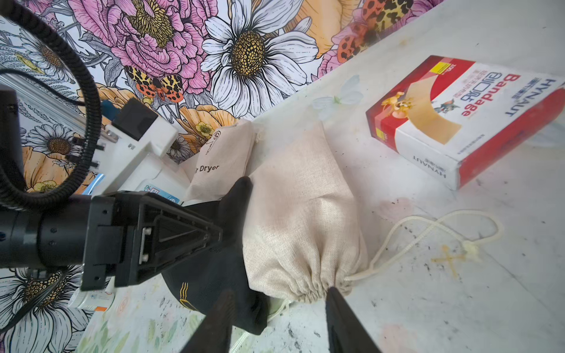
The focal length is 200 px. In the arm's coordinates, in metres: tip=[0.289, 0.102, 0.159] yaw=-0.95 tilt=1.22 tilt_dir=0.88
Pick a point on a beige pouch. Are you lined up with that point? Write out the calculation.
Beige pouch: at (305, 249)
Where the gripper would land if lowered straight down: (369, 326)
Error right in the image ≈ -0.021 m
Error up in the image ≈ 0.051 m
Image right, in the arm's axes = (cos(yaw), sin(yaw)) = (cos(-0.95), sin(-0.95)) = (0.582, -0.813)
Image up, in the arm's axes = (-sin(yaw), cos(yaw)) = (0.813, 0.582)
Move = error right · image right + error up · image up = -0.021 · (0.582, -0.813) + 0.051 · (0.813, 0.582) = (0.029, 0.047) m
New position = tip + move = (0.289, 0.102) + (0.029, 0.047) = (0.318, 0.149) m
Distance to move = √(0.029² + 0.047²) = 0.055 m
Lined up (within 0.02 m)? 0.055 ≥ 0.02, so no
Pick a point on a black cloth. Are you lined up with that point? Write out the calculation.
Black cloth: at (212, 271)
Where the gripper would land if lowered straight down: (369, 326)
Error right in the image ≈ -0.155 m
Error up in the image ≈ 0.055 m
Image right, in the arm's axes = (cos(yaw), sin(yaw)) = (cos(-0.95), sin(-0.95)) = (0.582, -0.813)
Image up, in the arm's axes = (-sin(yaw), cos(yaw)) = (0.813, 0.582)
Move = error right · image right + error up · image up = -0.155 · (0.582, -0.813) + 0.055 · (0.813, 0.582) = (-0.045, 0.158) m
New position = tip + move = (0.289, 0.102) + (-0.045, 0.158) = (0.244, 0.260) m
Distance to move = √((-0.045)² + 0.158²) = 0.164 m
Lined up (within 0.02 m)? 0.164 ≥ 0.02, so no
